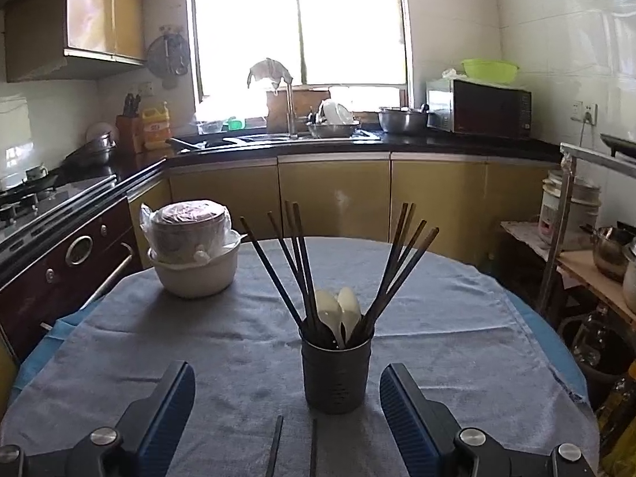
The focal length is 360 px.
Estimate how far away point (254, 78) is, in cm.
141.3
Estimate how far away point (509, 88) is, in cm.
122.2
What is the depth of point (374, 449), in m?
0.34
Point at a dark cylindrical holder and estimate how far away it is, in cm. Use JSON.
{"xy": [334, 374], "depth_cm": 36.5}
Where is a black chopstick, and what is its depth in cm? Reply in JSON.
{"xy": [276, 436], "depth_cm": 36.8}
